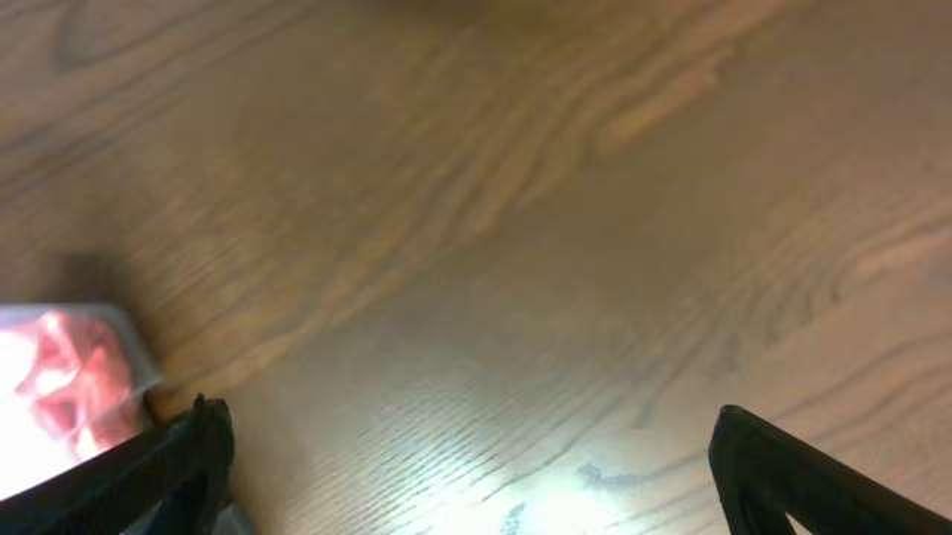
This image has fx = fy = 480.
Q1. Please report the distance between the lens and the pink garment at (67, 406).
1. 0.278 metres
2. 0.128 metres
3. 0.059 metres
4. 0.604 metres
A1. 1

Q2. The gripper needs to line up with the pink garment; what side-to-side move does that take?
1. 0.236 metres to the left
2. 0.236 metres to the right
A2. 1

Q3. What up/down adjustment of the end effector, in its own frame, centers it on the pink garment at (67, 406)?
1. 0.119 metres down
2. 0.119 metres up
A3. 1

